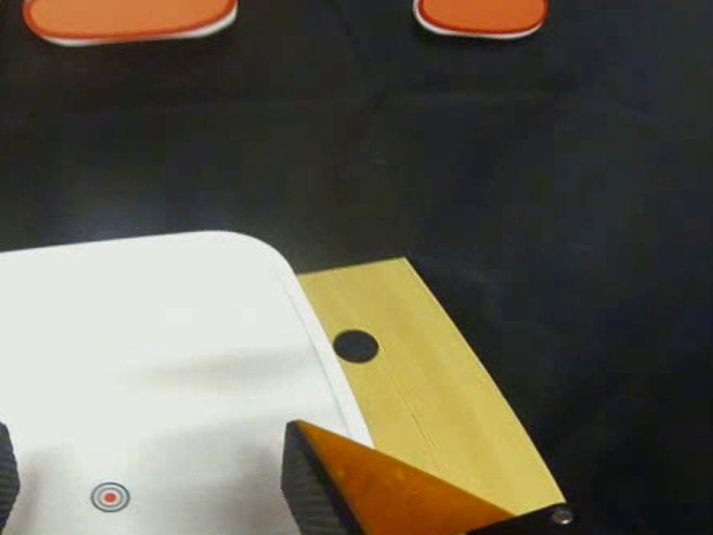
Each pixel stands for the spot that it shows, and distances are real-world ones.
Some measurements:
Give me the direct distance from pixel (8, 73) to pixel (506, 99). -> about 46 centimetres
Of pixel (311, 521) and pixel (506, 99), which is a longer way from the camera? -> pixel (506, 99)
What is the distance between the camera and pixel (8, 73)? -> about 27 centimetres
